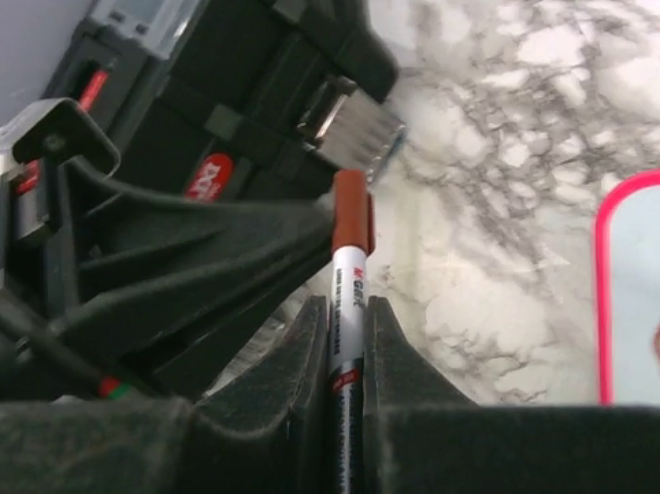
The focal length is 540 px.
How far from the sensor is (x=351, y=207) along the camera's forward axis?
169 millimetres

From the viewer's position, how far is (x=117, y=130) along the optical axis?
0.397 m

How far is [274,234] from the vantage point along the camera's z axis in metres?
0.173

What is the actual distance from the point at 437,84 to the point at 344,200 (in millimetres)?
366

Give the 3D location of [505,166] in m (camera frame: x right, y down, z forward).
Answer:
(0.146, -0.067, 0.435)

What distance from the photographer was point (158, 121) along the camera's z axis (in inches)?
15.38

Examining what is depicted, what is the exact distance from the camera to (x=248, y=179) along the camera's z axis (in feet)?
1.459

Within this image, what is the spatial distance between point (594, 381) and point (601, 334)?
0.495ft

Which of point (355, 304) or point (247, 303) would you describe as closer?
point (355, 304)

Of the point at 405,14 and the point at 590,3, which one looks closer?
the point at 590,3

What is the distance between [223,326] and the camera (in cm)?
18.0

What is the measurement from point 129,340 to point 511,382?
308mm

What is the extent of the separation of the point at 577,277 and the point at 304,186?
0.244 m

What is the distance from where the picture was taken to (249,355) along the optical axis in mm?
521

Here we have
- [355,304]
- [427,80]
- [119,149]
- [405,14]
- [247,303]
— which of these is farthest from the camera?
[405,14]

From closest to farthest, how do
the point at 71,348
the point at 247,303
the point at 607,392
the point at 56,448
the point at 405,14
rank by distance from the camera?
1. the point at 56,448
2. the point at 71,348
3. the point at 247,303
4. the point at 607,392
5. the point at 405,14

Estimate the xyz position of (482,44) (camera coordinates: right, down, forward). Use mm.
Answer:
(140, -186, 478)

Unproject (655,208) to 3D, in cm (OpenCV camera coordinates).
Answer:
(12.9, -1.5, 20.3)

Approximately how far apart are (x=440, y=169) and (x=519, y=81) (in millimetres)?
100

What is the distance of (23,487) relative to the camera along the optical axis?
0.033 meters

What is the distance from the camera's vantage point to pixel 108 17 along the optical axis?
45.2 centimetres

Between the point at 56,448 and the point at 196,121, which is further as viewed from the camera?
the point at 196,121

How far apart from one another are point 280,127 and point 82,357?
0.303 meters
